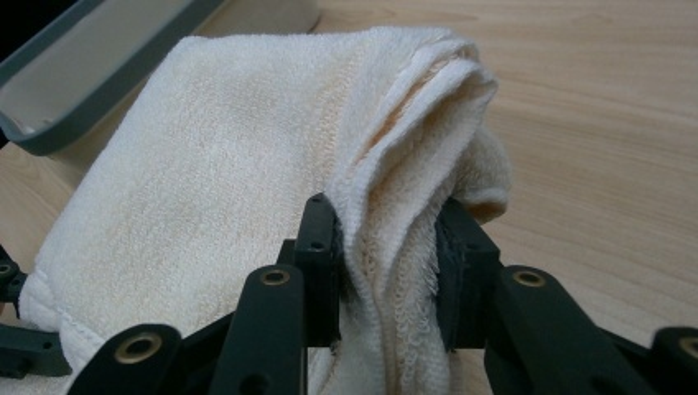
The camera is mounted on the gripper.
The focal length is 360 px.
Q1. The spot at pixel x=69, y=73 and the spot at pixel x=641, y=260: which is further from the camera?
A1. spot at pixel x=69, y=73

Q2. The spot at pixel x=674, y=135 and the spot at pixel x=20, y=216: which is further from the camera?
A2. spot at pixel x=20, y=216

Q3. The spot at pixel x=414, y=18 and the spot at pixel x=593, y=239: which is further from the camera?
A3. spot at pixel x=414, y=18

